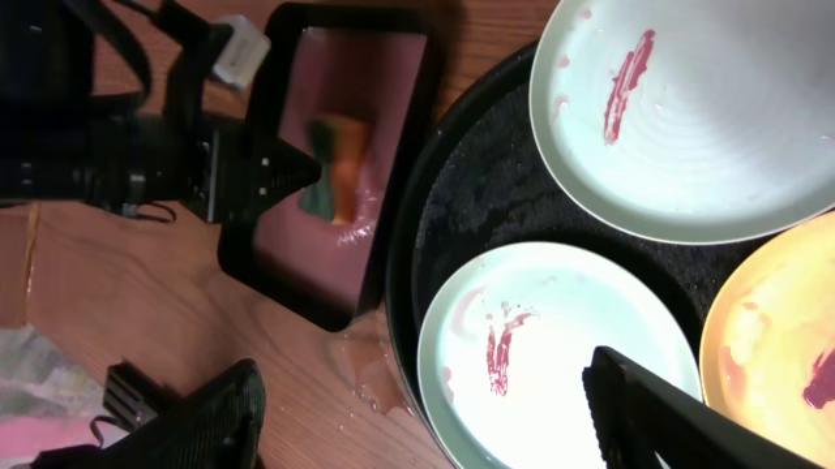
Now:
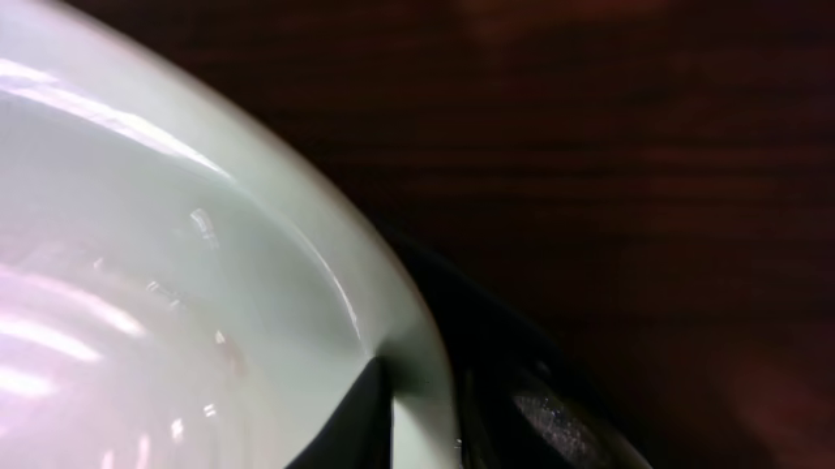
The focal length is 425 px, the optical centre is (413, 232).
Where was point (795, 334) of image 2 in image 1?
out of view
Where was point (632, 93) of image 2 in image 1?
out of view
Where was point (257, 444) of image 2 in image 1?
[750, 155]
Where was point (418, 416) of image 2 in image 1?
out of view
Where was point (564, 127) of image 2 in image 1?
out of view
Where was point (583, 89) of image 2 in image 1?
out of view
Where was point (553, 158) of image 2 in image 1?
out of view
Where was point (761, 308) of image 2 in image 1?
out of view
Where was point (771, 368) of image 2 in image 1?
out of view
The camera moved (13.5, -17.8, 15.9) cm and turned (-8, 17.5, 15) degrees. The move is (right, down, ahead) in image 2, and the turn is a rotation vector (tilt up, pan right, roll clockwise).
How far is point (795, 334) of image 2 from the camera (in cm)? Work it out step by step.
Same point in image 1: out of view, so can't triangulate
Depth by eye: about 8.7 cm
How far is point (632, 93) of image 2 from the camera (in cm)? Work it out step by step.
Same point in image 1: out of view, so can't triangulate
Depth by eye: about 8.4 cm
